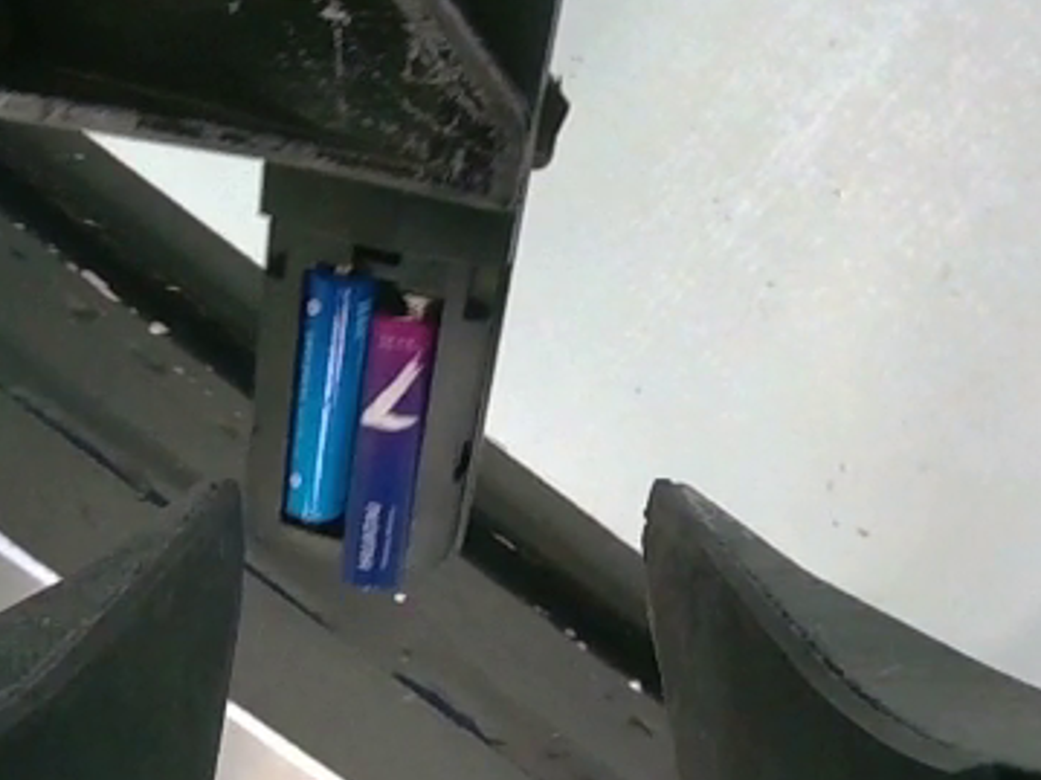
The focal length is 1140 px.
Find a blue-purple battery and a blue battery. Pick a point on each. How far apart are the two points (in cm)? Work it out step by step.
Blue-purple battery: at (401, 346), depth ≈ 17.2 cm
Blue battery: at (337, 303), depth ≈ 17.1 cm
Gap across the image ≈ 1.2 cm
Depth gap = 17.2 − 17.1 = 0.1 cm
Distance = √(gap across the image² + depth gap²) = √(1.2² + 0.1²) = 1.2 cm
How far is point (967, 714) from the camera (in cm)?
7.2
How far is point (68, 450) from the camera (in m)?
0.418
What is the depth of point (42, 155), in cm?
38.3
